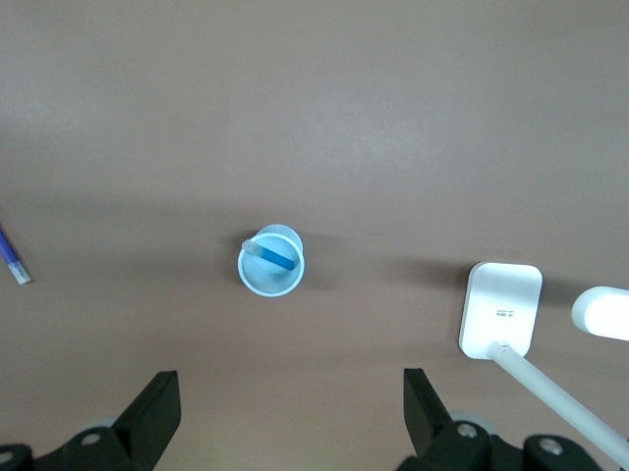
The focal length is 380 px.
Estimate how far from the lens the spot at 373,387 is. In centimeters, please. Relative to the camera, the spot at 373,387 sits at a depth of 65.4 cm.
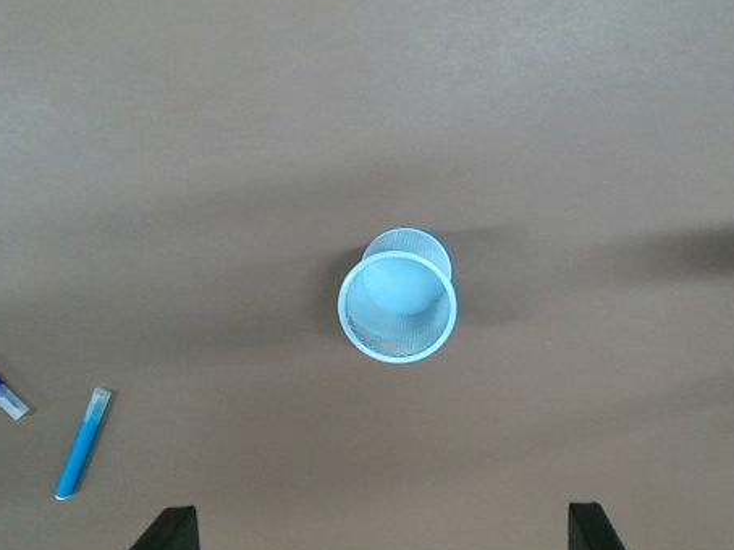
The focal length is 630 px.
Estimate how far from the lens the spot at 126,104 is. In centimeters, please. Relative to the camera, the spot at 126,104 sits at a depth of 54.5 cm.
